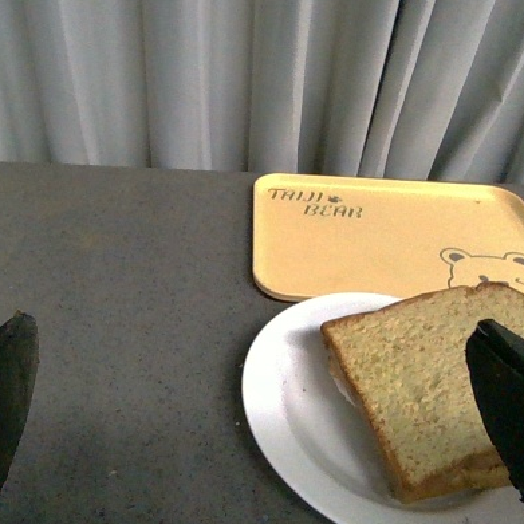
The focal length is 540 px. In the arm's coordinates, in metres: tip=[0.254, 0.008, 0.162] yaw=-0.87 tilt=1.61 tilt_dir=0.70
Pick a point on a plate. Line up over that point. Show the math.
Plate: at (288, 393)
Spot straight below the gripper: below the image
Offset right in the image ≈ 0.060 m
Offset up in the image ≈ 0.193 m
Image right, in the arm's axes = (cos(yaw), sin(yaw)) = (cos(-0.87), sin(-0.87)) = (0.645, -0.764)
Image up, in the arm's axes = (-sin(yaw), cos(yaw)) = (0.764, 0.645)
Move = offset right · image right + offset up · image up = 0.060 · (0.645, -0.764) + 0.193 · (0.764, 0.645) = (0.186, 0.079) m
New position = tip + move = (0.254, 0.008) + (0.186, 0.079) = (0.440, 0.087) m
Distance to move = √(0.186² + 0.079²) = 0.202 m
Lined up before moving (within 0.02 m)? 0.202 ≥ 0.02, so no
